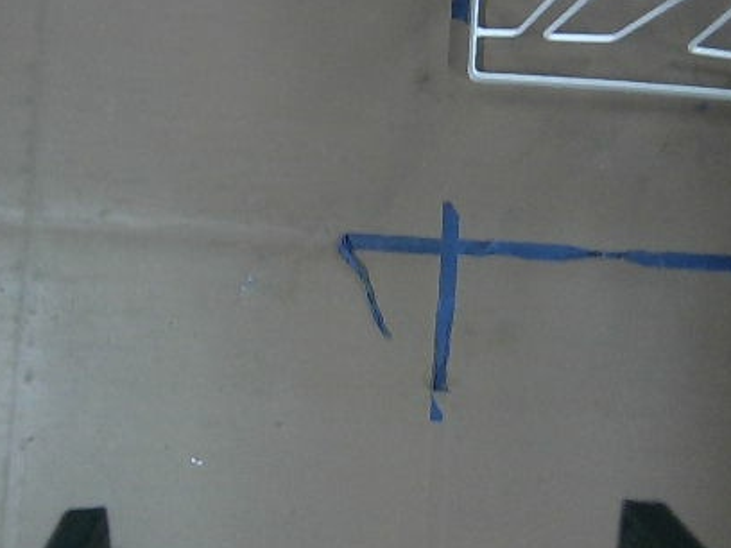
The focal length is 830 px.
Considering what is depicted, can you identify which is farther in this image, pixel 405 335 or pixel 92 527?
pixel 405 335

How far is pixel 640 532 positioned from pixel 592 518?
15.32 inches

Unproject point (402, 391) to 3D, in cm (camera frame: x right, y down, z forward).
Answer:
(2.1, 6.9, 50.0)

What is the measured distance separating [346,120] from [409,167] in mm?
47

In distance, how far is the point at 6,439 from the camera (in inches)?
19.15

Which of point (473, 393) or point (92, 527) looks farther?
point (473, 393)

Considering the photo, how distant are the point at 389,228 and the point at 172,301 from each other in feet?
0.448

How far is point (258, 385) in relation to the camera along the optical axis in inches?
19.49

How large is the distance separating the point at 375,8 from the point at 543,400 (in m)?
0.254

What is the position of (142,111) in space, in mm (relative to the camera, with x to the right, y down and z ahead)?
(-134, -97, 488)

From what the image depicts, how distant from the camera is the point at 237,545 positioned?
19.52 inches

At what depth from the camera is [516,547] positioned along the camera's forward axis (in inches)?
19.89

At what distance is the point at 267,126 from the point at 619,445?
27.9 cm

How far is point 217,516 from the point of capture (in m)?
0.495

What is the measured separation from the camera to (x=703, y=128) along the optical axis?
0.509 meters

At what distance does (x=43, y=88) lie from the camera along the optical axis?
0.484 meters

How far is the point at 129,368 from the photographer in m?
0.490

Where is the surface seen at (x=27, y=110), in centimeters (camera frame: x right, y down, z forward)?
(-20.3, -9.9, 48.4)

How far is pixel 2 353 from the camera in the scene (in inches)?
19.12

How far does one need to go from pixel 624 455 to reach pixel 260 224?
25.3 centimetres
